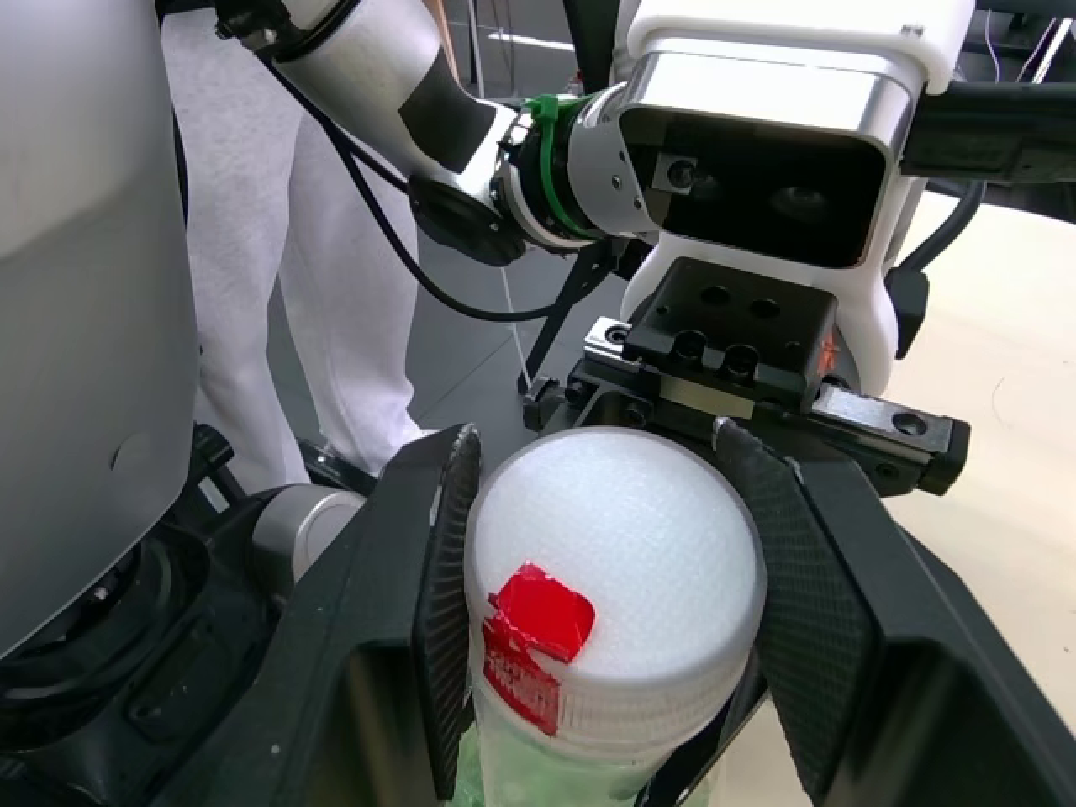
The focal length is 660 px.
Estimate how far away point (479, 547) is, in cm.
8.0
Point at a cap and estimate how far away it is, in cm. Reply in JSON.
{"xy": [614, 564], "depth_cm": 7.8}
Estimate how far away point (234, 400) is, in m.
0.748
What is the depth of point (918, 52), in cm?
8.7
